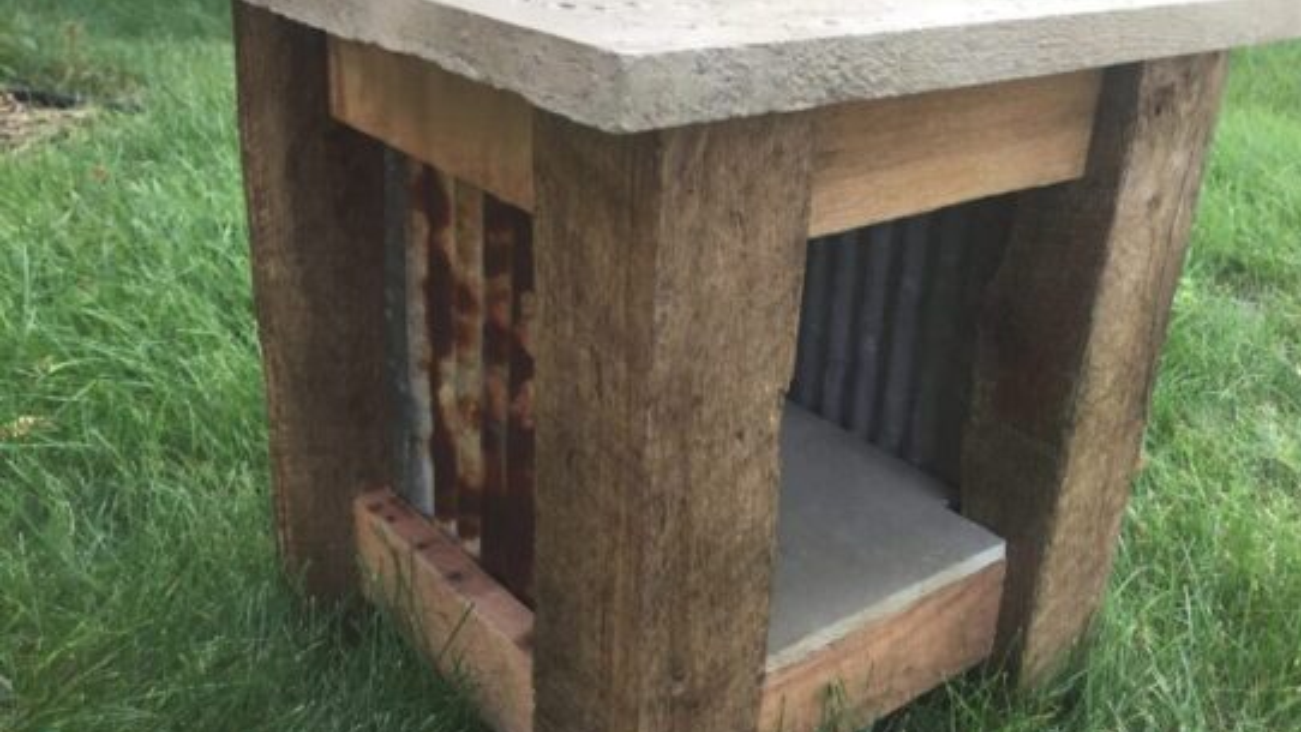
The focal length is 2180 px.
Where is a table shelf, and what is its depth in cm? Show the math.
Pixel: (826, 598)
Edges: (380, 603), (999, 584)
Apparent size = sqrt((999 - 380)**2 + (603 - 584)**2) = 619 px
Physical size ~ 49.8 cm
Depth = focal length * physical size / apparent size = 2180 * 49.8 / 619 = 175.4 cm
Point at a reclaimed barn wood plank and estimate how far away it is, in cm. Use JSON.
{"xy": [658, 476], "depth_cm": 139.5}
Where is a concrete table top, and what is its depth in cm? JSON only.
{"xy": [702, 1], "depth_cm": 139.5}
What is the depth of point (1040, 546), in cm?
177.4
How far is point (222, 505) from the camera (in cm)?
208.5
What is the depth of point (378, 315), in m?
1.811
